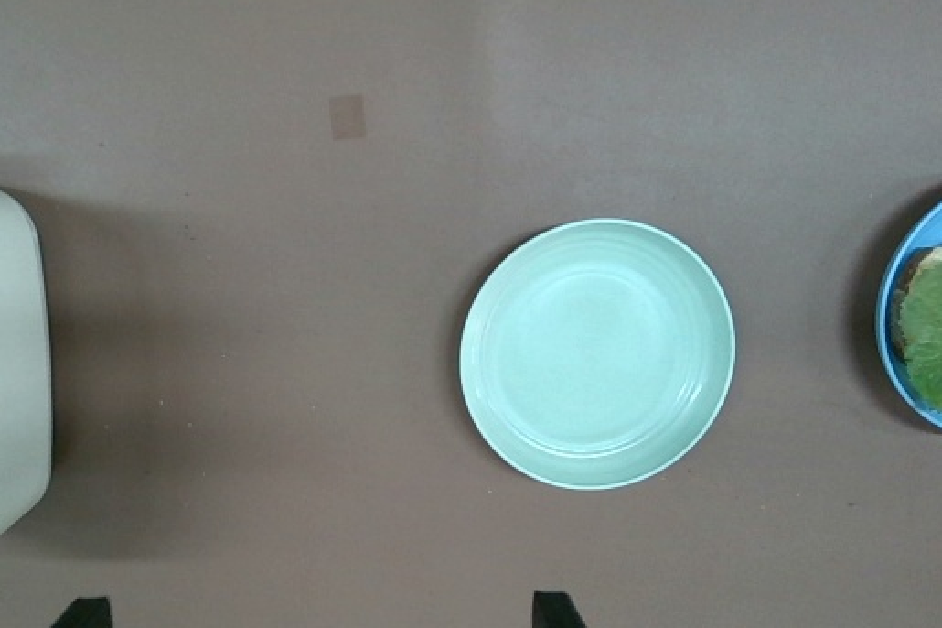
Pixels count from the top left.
I need the width of the green plate at x=599, y=334. In metres, please. No need to be exact. Return JSON.
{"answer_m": 0.20}
How far is the green plate at x=599, y=334 located from the blue plate at x=917, y=242 (metres)? No need to be exact. Return JSON.
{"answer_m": 0.24}
